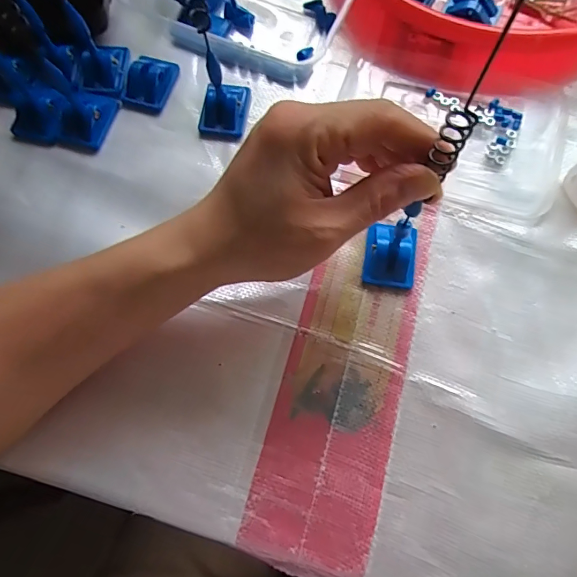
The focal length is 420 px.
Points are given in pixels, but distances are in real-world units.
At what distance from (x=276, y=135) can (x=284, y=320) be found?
0.431 feet

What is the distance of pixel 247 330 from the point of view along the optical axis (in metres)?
0.274

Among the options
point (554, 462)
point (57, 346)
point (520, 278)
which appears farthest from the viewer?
point (520, 278)

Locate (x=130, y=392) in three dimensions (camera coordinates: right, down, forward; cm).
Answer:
(-9.4, 6.2, 25.3)

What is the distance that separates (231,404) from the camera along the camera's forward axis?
0.261 m

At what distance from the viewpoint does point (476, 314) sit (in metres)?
0.272

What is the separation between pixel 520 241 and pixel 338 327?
142 millimetres

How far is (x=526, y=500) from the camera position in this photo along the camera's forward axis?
0.237m

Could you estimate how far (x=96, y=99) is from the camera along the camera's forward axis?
0.321 m

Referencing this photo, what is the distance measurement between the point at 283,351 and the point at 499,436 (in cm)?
14.1

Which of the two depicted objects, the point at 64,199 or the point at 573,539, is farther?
the point at 64,199

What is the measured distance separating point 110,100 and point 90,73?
3.0cm

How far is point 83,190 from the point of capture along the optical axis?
1.013 ft

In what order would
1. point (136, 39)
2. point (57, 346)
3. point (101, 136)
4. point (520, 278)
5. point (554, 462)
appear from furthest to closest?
point (136, 39), point (101, 136), point (520, 278), point (554, 462), point (57, 346)

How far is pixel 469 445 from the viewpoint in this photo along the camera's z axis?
24.7 cm

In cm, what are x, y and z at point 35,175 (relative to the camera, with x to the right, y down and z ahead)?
(-18.6, -8.3, 31.2)

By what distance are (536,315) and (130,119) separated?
331 mm

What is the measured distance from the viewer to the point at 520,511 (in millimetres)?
235

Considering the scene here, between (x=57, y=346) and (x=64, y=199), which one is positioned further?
(x=64, y=199)

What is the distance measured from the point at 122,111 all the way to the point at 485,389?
0.334 m

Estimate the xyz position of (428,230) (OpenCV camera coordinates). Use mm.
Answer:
(99, -41, 290)

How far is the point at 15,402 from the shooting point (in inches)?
8.87
